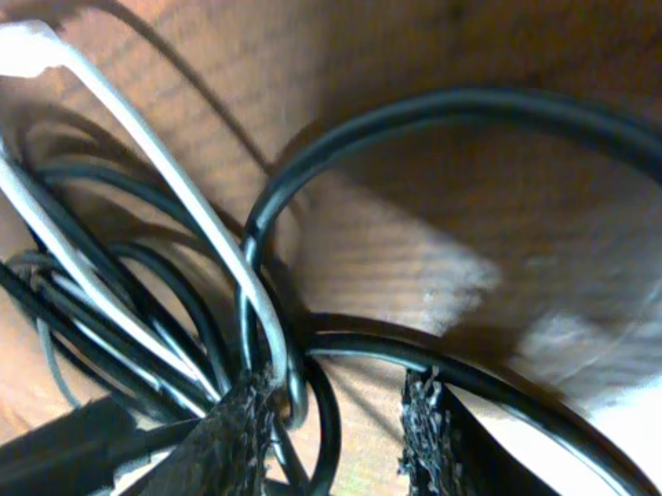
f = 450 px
Operator: Estimate, in the real 3D scene, the distance from point x=502, y=346 to point x=139, y=353.
Robot: approx. 10.6 centimetres
Operator: Camera-wise, point x=571, y=462 or point x=550, y=295, which is closer?
Robot: point x=550, y=295
Operator: depth check: point x=502, y=346 beyond point x=139, y=353?
Robot: nope
Operator: For this image, determine the depth of point x=465, y=307.
Robot: approx. 7.8 centimetres
Operator: What is the distance between the camera and point x=36, y=174?
Robot: approx. 12.4 centimetres
Operator: So how far is point x=465, y=307 from point x=141, y=349?
Robot: approx. 10.0 centimetres
Operator: From the camera, how far is point x=141, y=349?
Robot: approx. 13.4 centimetres
Operator: Quick check: how far is point x=550, y=295 from point x=571, y=462?
Robot: approx. 4.4 centimetres
